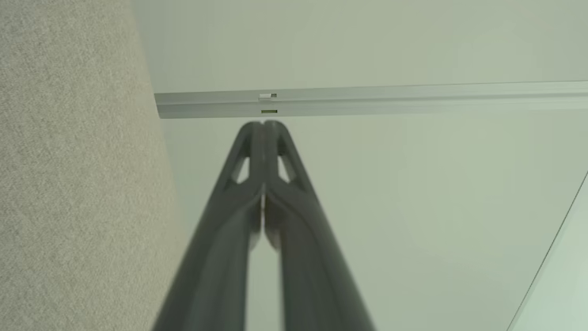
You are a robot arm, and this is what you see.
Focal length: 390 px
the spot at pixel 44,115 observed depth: 21cm
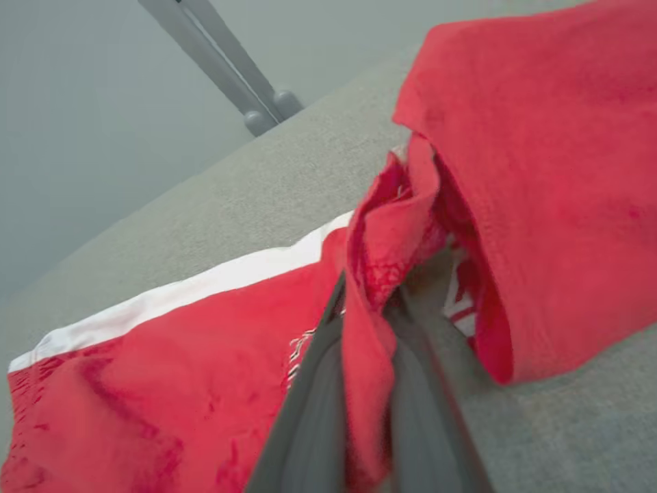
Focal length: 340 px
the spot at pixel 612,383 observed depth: 12cm
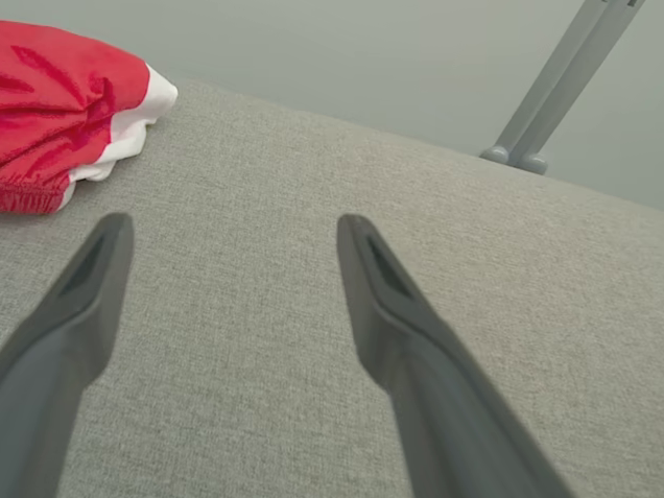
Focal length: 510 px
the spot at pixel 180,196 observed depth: 29cm
